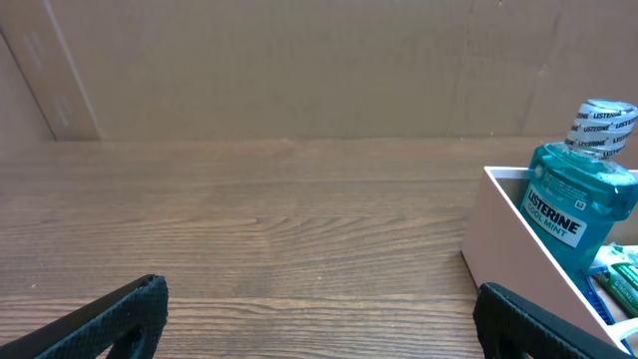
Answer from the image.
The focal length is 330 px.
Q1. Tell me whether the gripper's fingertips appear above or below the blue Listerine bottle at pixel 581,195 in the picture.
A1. below

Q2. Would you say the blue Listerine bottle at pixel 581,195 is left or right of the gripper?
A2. right

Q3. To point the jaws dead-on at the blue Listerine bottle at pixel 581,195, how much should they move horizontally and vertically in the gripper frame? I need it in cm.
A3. right by 18.6 and down by 3.7

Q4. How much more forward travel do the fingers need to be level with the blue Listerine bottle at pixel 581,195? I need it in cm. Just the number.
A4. 12.8

